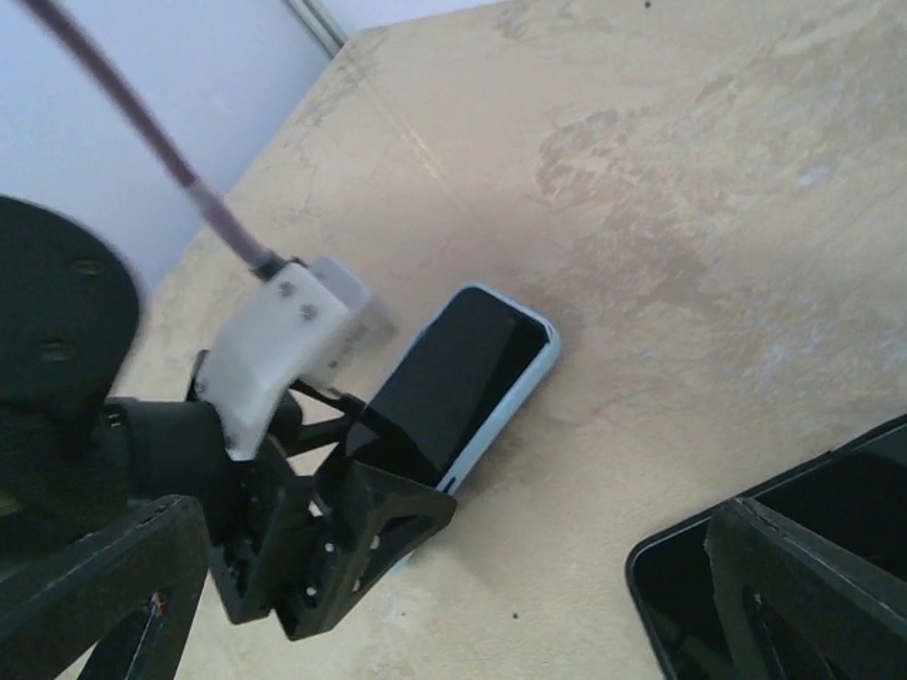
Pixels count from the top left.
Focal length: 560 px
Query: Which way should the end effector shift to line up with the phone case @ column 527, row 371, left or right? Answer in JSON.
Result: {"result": "right"}
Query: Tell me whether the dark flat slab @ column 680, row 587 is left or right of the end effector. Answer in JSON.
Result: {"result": "right"}
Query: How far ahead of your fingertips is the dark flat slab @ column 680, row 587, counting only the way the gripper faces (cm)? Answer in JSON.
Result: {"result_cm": 7.0}
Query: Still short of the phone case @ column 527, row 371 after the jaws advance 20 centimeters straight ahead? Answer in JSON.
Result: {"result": false}
